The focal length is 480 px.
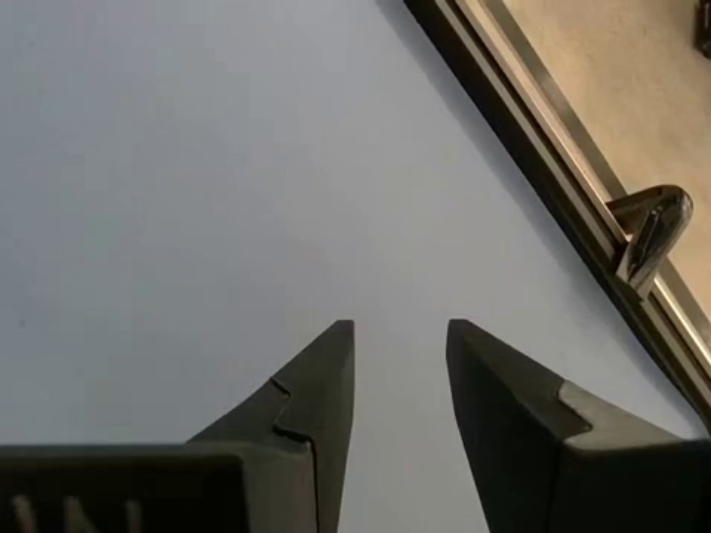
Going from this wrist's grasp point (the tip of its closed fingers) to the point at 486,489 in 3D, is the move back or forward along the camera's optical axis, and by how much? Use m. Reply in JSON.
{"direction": "back", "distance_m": 0.025}

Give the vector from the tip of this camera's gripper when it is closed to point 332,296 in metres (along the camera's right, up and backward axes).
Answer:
(-0.024, 0.004, -0.119)

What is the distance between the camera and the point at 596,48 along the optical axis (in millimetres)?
1661

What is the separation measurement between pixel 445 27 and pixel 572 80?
1.554m

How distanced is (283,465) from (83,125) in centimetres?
21.1

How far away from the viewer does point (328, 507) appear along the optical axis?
0.070 m

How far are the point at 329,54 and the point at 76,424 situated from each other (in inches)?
8.16

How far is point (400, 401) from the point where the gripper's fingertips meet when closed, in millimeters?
128

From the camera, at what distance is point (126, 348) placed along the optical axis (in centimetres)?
19.4

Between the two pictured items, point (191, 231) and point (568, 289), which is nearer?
point (191, 231)

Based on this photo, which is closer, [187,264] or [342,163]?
[187,264]

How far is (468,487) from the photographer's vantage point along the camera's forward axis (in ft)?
0.756

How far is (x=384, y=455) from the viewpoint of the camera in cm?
22.0

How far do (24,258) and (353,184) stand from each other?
0.472 ft

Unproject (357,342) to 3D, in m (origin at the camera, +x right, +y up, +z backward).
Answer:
(0.001, -0.036, -0.227)

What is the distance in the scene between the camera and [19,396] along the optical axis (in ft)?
0.588

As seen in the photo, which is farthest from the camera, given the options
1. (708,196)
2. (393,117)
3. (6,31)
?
(708,196)

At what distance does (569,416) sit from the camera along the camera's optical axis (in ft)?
0.213

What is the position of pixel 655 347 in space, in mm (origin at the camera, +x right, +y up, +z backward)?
(180, -48, -283)

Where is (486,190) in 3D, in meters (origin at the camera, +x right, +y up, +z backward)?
(0.074, 0.043, -0.271)

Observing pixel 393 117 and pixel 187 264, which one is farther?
pixel 393 117

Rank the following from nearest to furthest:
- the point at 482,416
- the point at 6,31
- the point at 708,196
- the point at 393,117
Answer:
the point at 482,416
the point at 6,31
the point at 393,117
the point at 708,196

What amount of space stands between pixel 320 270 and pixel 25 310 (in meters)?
0.118

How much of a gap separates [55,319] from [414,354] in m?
0.154

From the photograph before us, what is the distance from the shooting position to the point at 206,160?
221mm

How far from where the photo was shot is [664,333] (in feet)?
0.912

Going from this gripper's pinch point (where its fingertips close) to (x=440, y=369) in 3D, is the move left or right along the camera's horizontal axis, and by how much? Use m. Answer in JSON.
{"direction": "right", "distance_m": 0.029}
